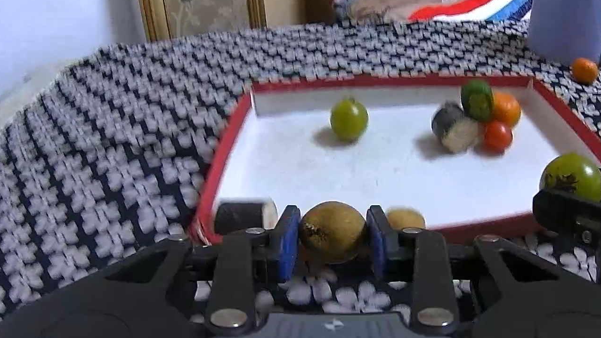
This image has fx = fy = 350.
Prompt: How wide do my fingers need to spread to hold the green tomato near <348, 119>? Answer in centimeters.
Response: Somewhere near 3.6 cm.

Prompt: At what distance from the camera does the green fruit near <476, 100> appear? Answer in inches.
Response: Its depth is about 11.3 in.

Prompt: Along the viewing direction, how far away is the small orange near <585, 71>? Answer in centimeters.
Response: Around 41.9 cm.

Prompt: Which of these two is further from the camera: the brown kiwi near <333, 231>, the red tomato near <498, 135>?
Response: Probably the red tomato.

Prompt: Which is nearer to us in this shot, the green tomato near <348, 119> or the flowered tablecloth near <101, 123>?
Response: The green tomato sits closer.

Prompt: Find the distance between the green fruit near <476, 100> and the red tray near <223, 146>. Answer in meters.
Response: It's about 0.215 m.

